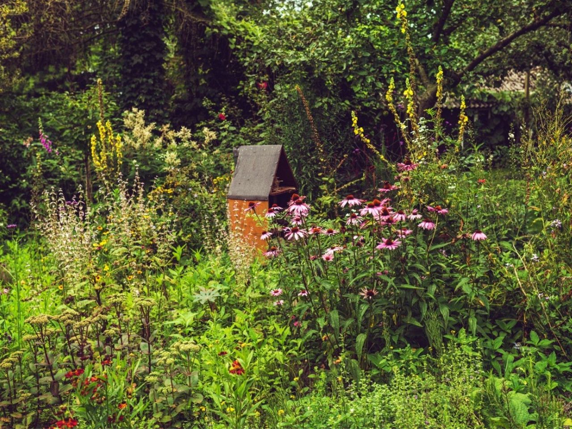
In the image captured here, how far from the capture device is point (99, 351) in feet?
11.5

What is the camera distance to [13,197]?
8.62 meters

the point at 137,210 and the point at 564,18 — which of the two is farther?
the point at 564,18

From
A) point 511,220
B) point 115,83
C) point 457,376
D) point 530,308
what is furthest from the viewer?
point 115,83

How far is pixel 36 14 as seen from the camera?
10.6m

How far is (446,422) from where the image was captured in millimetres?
2725

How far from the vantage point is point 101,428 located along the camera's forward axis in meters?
2.81

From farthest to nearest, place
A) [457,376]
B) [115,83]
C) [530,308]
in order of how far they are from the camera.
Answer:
[115,83]
[530,308]
[457,376]

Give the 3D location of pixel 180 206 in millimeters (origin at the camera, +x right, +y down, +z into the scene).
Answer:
(-1287, -96, 6734)

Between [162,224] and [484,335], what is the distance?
3.43 metres

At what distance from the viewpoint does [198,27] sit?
1098 centimetres

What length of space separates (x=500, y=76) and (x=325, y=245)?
7.90 metres

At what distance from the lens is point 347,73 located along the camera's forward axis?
8.36 metres

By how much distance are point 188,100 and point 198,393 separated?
9.06 m

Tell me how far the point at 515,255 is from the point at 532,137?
991 cm

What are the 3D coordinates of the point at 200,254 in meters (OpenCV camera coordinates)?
(-0.94, 0.44, 6.07)

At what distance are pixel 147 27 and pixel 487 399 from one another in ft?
32.0

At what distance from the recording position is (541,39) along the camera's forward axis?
10312 millimetres

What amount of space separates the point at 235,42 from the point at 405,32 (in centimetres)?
618

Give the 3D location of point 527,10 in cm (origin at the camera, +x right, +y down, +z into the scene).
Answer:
(346, -293, 789)

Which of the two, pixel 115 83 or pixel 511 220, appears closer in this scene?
pixel 511 220

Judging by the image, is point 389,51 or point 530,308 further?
point 389,51

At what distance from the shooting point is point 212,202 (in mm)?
6738
